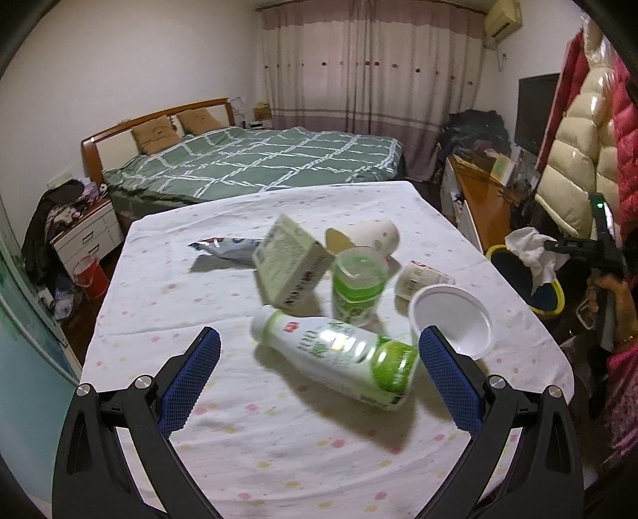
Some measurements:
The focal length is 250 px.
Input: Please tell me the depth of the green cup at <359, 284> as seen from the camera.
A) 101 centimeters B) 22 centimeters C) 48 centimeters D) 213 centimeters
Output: B
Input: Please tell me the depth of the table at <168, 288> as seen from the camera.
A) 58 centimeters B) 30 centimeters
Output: B
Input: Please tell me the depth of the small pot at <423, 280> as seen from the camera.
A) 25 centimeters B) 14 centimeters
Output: A
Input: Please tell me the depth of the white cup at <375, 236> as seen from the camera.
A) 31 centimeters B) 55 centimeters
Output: A
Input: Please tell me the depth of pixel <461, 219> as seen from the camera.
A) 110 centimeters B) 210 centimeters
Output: A
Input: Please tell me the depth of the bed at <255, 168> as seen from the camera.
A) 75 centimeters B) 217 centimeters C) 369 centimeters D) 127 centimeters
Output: D
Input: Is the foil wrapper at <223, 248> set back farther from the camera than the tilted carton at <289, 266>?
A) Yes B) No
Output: A
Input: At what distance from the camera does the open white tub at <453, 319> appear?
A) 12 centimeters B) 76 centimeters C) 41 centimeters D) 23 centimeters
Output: D
